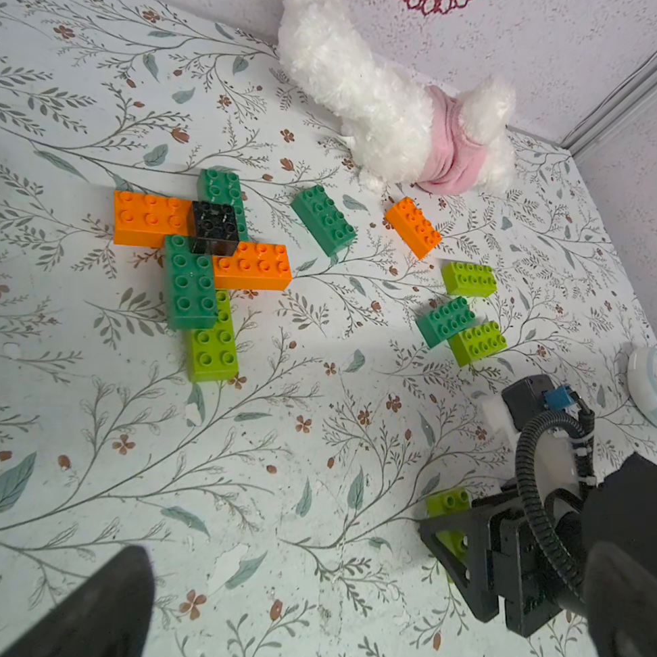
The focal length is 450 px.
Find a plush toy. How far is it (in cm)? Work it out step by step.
Location: (428, 138)
Endpoints: (278, 47), (513, 176)
Apparent size = √((513 − 278)² + (176 − 47)²) = 268 px
Real size ≈ 29.5 cm
Distance = focal length × real size ÷ apparent size = 450 × 29.5 ÷ 268 = 49.5 cm
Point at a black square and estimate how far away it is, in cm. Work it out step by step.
Location: (215, 237)
Endpoints: (213, 254), (216, 203)
Apparent size = √((216 − 213)² + (254 − 203)²) = 51 px
Real size ≈ 3.7 cm
Distance = focal length × real size ÷ apparent size = 450 × 3.7 ÷ 51 = 32.6 cm
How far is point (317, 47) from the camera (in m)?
0.405
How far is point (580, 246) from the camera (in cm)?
73.3
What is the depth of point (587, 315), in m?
0.652
